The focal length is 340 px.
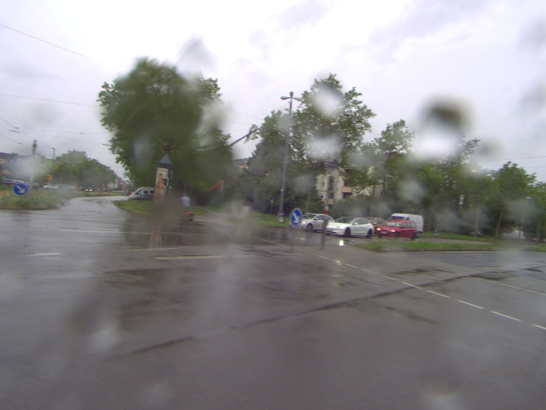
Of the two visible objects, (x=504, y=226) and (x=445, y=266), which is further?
(x=504, y=226)

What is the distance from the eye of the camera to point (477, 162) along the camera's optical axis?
5130cm

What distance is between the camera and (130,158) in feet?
136

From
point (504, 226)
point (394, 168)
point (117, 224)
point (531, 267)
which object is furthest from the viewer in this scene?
point (504, 226)

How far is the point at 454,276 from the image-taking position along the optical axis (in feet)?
33.8

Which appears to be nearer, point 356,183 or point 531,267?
point 531,267

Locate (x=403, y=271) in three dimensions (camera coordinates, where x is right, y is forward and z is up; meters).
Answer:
(3.94, 10.05, -1.94)

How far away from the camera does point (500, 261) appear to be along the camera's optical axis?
1769 cm

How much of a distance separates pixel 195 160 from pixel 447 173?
37125mm

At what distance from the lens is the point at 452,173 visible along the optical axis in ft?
159

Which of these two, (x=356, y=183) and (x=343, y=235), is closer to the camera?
(x=343, y=235)

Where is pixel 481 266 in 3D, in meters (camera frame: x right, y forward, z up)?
(9.00, 14.32, -2.55)

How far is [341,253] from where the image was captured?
1283cm

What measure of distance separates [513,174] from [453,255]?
178 ft

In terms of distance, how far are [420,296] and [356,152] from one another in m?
27.5

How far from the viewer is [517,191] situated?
59789 mm

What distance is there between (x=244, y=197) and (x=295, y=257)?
51325mm

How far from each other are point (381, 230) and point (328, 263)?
18959 millimetres

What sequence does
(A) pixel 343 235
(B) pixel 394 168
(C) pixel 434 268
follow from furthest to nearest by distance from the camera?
(B) pixel 394 168
(A) pixel 343 235
(C) pixel 434 268

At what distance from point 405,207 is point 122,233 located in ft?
165

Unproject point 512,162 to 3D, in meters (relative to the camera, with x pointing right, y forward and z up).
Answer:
(42.91, 59.98, 7.27)

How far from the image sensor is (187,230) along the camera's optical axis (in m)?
16.3

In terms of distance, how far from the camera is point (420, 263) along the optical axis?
12677 millimetres
